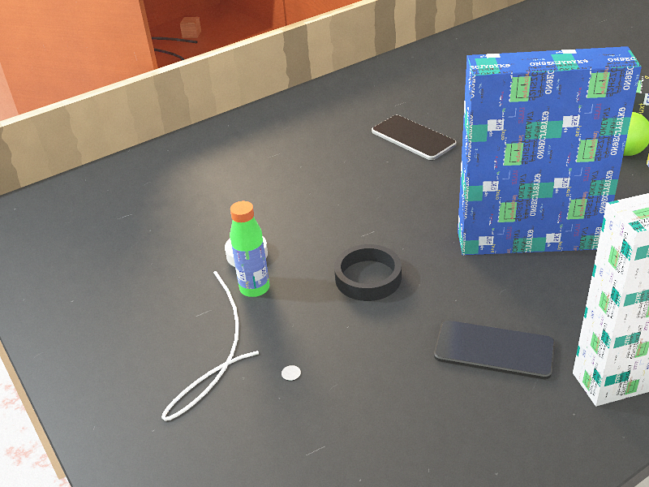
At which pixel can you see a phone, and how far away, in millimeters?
[496, 349], 982 millimeters

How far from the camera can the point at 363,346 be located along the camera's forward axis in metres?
1.011

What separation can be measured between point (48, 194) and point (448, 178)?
676 mm

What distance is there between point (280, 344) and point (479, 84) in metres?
0.416

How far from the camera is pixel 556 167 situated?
1.040m

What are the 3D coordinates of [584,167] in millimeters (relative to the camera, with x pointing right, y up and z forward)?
(345, 101, 1040)

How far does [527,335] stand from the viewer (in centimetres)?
99.7

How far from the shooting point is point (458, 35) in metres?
1.709

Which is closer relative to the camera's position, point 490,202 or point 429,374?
point 429,374

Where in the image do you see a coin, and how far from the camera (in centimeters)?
[290,372], 98.2 centimeters

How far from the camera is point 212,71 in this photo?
4.769 ft

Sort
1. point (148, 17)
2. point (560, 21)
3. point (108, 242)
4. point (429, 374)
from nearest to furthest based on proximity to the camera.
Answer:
point (429, 374) < point (108, 242) < point (560, 21) < point (148, 17)

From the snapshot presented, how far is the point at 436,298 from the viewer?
107.3cm

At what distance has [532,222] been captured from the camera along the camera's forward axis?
1.099 meters

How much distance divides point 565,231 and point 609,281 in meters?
0.297

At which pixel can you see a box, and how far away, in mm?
(543, 148), 1021 mm

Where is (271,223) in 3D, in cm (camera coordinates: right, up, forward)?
(-8.3, 3.1, 122.8)

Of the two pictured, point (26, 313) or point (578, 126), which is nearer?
point (578, 126)

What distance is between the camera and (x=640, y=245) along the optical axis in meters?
0.763

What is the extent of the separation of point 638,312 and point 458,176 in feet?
1.685
